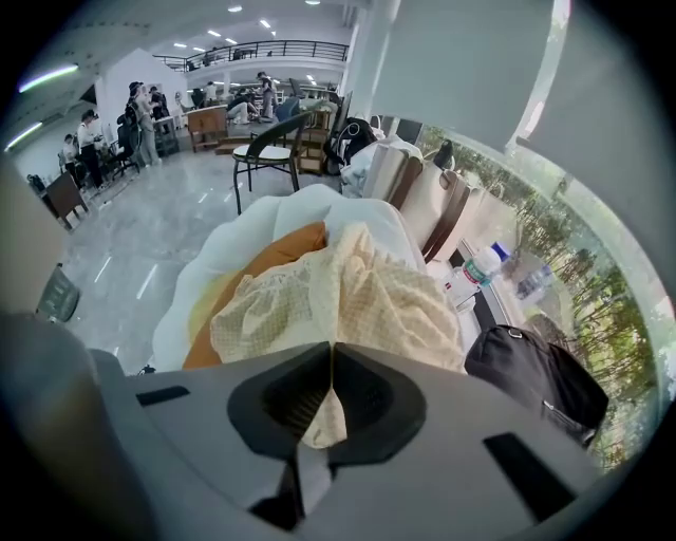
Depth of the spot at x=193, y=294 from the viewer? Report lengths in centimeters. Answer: roughly 48.9cm
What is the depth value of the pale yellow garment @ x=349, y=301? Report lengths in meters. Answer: roughly 0.148m
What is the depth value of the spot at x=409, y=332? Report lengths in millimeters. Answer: roughly 127mm
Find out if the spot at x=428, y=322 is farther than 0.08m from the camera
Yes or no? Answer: yes
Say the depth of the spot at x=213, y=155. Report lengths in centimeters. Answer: roughly 183.4cm
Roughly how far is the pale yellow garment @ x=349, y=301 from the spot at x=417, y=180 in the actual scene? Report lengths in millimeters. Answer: roughly 394mm
